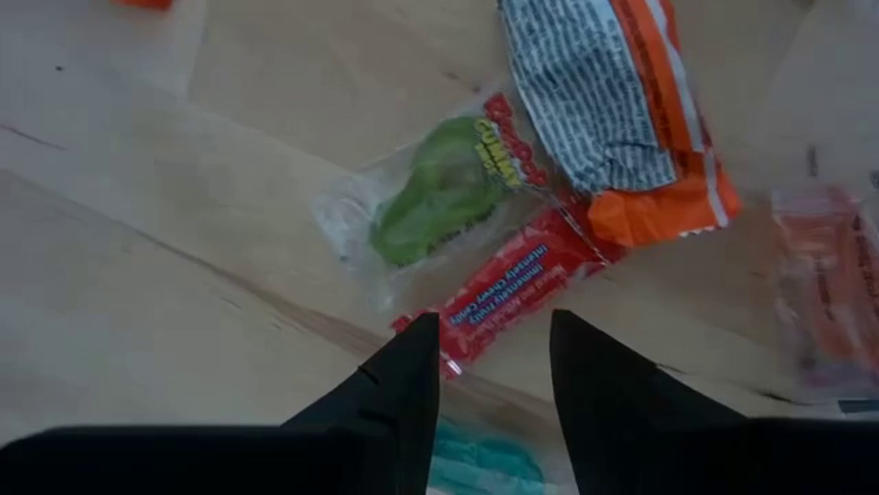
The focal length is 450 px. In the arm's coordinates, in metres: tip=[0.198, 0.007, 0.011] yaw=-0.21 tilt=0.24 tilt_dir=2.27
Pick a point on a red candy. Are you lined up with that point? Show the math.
Red candy: pixel (515, 281)
Where the gripper would land: (492, 302)
Gap right in the picture ≈ 0.006 m
Gap up in the picture ≈ 0.006 m
Picture right, in the arm's axes = (cos(yaw), sin(yaw)) = (cos(-0.21), sin(-0.21)) = (0.978, -0.208)
Picture up, in the arm's axes = (-sin(yaw), cos(yaw)) = (0.208, 0.978)
Move = gap right · picture right + gap up · picture up = 0.006 · (0.978, -0.208) + 0.006 · (0.208, 0.978) = (0.007, 0.005) m
New position = tip + move = (0.198, 0.007) + (0.007, 0.005) = (0.205, 0.012) m
Distance to move = √(0.007² + 0.005²) = 0.009 m
Lined up (within 0.02 m)? 0.009 < 0.02, so yes
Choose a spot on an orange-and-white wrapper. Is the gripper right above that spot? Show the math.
Orange-and-white wrapper: pixel (618, 110)
Where the gripper would land: (492, 302)
Gap right in the picture ≈ 0.029 m
Gap up in the picture ≈ 0.051 m
Picture right, in the arm's axes = (cos(yaw), sin(yaw)) = (cos(-0.21), sin(-0.21)) = (0.978, -0.208)
Picture up, in the arm's axes = (-sin(yaw), cos(yaw)) = (0.208, 0.978)
Move = gap right · picture right + gap up · picture up = 0.029 · (0.978, -0.208) + 0.051 · (0.208, 0.978) = (0.039, 0.044) m
New position = tip + move = (0.198, 0.007) + (0.039, 0.044) = (0.237, 0.051) m
Distance to move = √(0.039² + 0.044²) = 0.059 m
Lined up (within 0.02 m)? 0.059 ≥ 0.02, so no
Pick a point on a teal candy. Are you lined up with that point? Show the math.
Teal candy: pixel (474, 461)
Where the gripper would land: (492, 302)
Gap right in the picture ≈ -0.003 m
Gap up in the picture ≈ -0.047 m
Picture right, in the arm's axes = (cos(yaw), sin(yaw)) = (cos(-0.21), sin(-0.21)) = (0.978, -0.208)
Picture up, in the arm's axes = (-sin(yaw), cos(yaw)) = (0.208, 0.978)
Move = gap right · picture right + gap up · picture up = -0.003 · (0.978, -0.208) + (-0.047) · (0.208, 0.978) = (-0.013, -0.045) m
New position = tip + move = (0.198, 0.007) + (-0.013, -0.045) = (0.185, -0.038) m
Distance to move = √((-0.013)² + (-0.045)²) = 0.047 m
Lined up (within 0.02 m)? 0.047 ≥ 0.02, so no
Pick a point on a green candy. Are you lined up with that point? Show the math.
Green candy: pixel (440, 194)
Where the gripper would land: (492, 302)
Gap right in the picture ≈ -0.015 m
Gap up in the picture ≈ 0.029 m
Picture right, in the arm's axes = (cos(yaw), sin(yaw)) = (cos(-0.21), sin(-0.21)) = (0.978, -0.208)
Picture up, in the arm's axes = (-sin(yaw), cos(yaw)) = (0.208, 0.978)
Move = gap right · picture right + gap up · picture up = -0.015 · (0.978, -0.208) + 0.029 · (0.208, 0.978) = (-0.009, 0.031) m
New position = tip + move = (0.198, 0.007) + (-0.009, 0.031) = (0.189, 0.038) m
Distance to move = √((-0.009)² + 0.031²) = 0.032 m
Lined up (within 0.02 m)? 0.032 ≥ 0.02, so no
